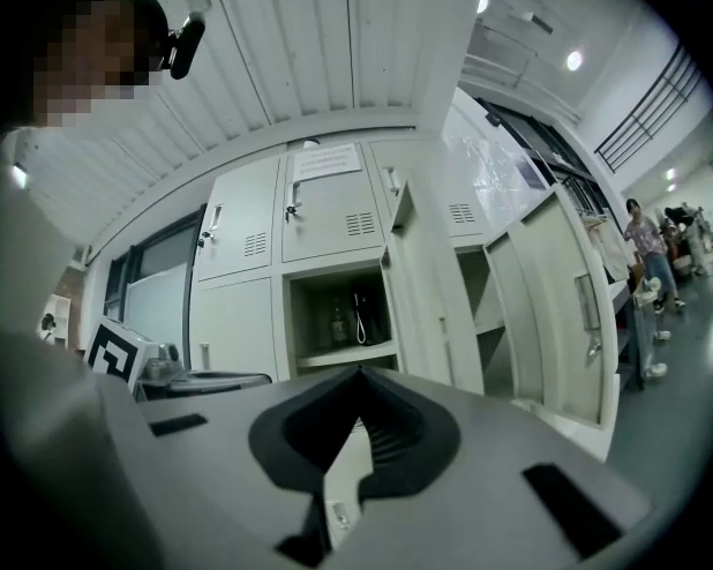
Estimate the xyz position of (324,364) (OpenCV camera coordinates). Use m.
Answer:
(-0.075, 0.186, 0.388)

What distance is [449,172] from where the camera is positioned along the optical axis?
1.532 ft

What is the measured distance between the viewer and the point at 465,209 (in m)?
0.43

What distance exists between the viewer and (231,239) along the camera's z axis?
0.45 m

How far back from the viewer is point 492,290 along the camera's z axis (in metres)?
0.45

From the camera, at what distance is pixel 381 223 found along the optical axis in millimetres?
429

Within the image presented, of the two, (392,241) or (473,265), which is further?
(473,265)

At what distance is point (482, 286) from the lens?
0.49 meters

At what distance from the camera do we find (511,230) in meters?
0.29

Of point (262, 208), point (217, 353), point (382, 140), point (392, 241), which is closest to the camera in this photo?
point (392, 241)

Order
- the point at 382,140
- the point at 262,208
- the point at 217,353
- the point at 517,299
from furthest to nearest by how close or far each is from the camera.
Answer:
1. the point at 382,140
2. the point at 262,208
3. the point at 217,353
4. the point at 517,299

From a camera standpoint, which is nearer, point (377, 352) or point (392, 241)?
point (392, 241)

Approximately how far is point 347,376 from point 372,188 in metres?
0.50

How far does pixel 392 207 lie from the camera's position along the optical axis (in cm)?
44.0

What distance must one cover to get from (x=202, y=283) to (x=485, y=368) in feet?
3.19

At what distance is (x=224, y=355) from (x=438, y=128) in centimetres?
197.5

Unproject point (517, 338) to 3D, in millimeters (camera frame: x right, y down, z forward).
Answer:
(392, 133, 323)

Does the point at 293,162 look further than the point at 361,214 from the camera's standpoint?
Yes

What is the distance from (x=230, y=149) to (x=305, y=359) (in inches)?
73.43

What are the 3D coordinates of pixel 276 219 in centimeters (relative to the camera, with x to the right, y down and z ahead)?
(-22.7, -18.4, 45.2)

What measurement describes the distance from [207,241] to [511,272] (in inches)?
34.06

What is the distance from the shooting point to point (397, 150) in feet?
1.64

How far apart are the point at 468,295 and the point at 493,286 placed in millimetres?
148
